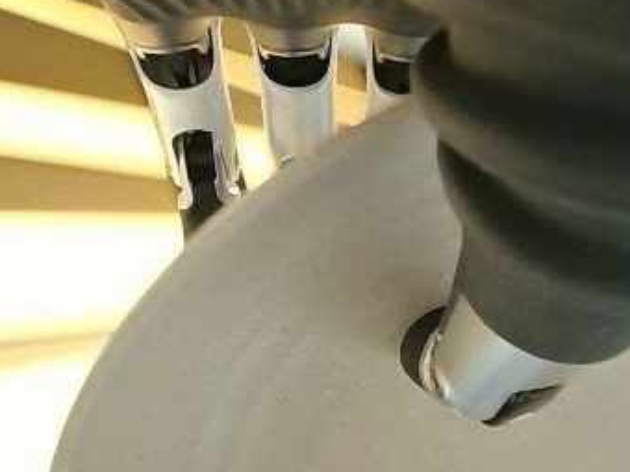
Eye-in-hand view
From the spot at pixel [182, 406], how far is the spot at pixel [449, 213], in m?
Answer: 0.063 m.
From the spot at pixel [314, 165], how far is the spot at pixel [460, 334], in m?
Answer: 0.036 m.
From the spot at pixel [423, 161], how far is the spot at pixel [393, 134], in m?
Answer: 0.007 m.
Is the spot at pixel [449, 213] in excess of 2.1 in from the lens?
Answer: Yes.
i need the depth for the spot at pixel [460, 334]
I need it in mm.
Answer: 92 mm.
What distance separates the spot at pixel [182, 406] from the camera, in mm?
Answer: 111 mm.
